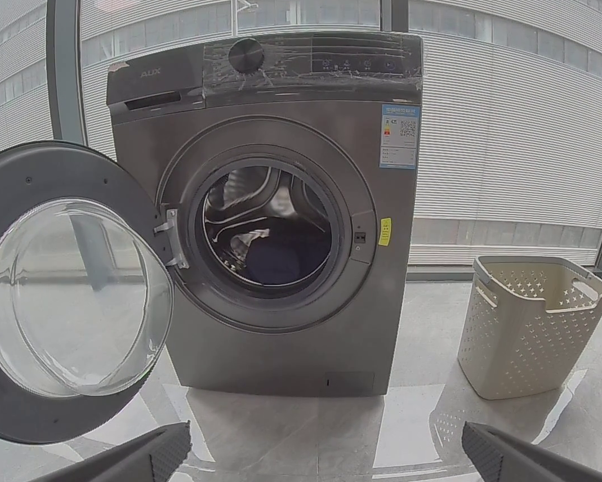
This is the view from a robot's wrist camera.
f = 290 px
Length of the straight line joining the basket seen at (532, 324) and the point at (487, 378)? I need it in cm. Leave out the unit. 20.4
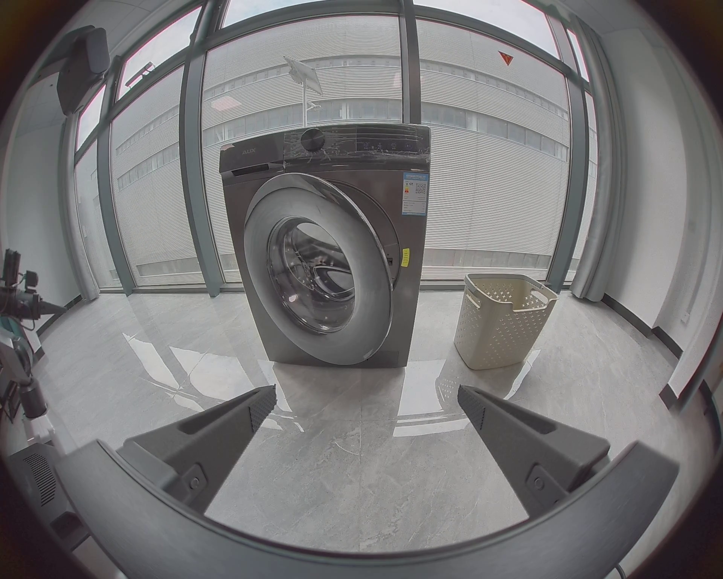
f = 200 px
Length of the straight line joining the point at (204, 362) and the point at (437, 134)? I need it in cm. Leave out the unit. 176.5
